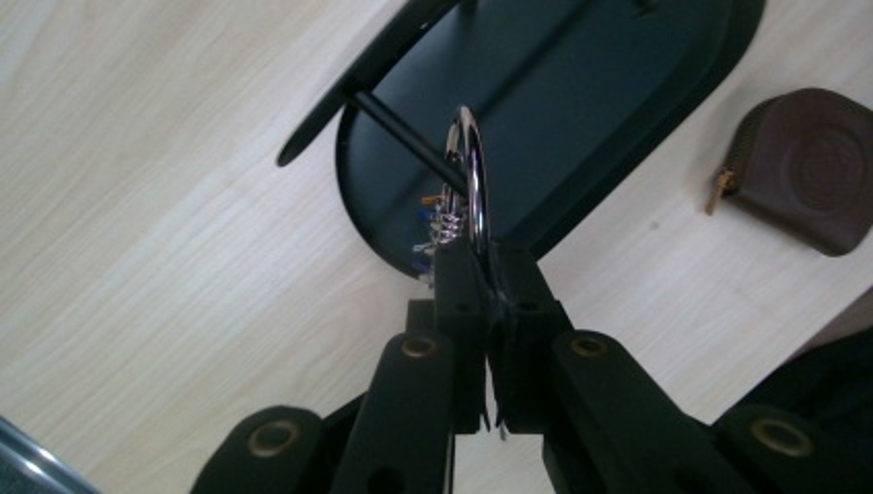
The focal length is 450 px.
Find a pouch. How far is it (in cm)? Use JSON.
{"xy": [804, 167], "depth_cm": 28.1}
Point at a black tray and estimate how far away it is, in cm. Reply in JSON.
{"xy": [620, 93], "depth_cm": 28.9}
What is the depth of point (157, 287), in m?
0.287
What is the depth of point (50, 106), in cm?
26.4
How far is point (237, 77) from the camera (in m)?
0.270
